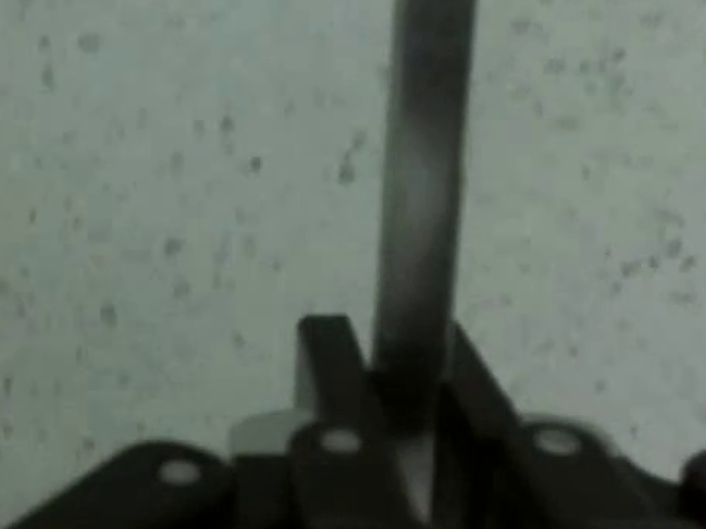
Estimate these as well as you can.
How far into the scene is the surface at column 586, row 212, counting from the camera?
20.5 cm
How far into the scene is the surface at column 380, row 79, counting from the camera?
19.7 cm
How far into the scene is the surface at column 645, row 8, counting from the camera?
18.9 cm
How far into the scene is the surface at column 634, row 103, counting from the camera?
19.6 cm
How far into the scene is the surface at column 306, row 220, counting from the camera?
21.0 cm
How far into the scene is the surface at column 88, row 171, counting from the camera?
20.9 cm
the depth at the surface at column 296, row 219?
21.0 cm
